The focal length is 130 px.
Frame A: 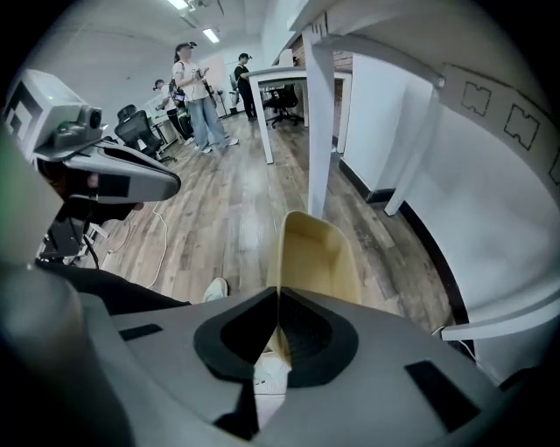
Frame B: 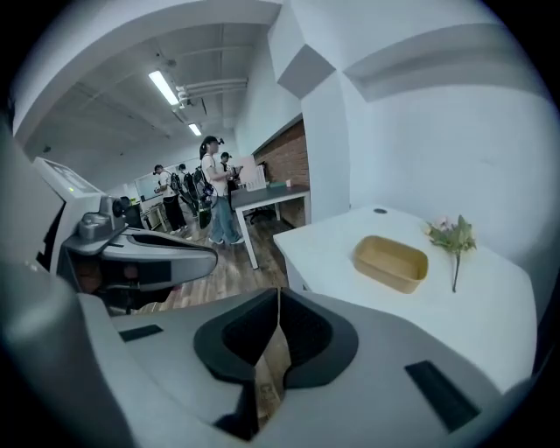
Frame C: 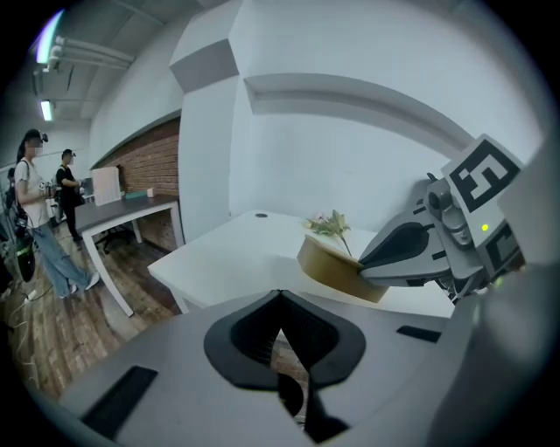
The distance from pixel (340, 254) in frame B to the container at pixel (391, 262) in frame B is 0.140 m.
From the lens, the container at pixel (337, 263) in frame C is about 0.149 m away.
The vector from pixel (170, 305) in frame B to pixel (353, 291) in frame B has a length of 1.633 m.
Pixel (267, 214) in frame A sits 0.792 m from the camera.
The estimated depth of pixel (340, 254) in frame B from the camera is 0.345 m.
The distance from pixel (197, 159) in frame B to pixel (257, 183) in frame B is 4.822 m.
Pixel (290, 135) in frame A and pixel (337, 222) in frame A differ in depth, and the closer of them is pixel (337, 222) in frame A.
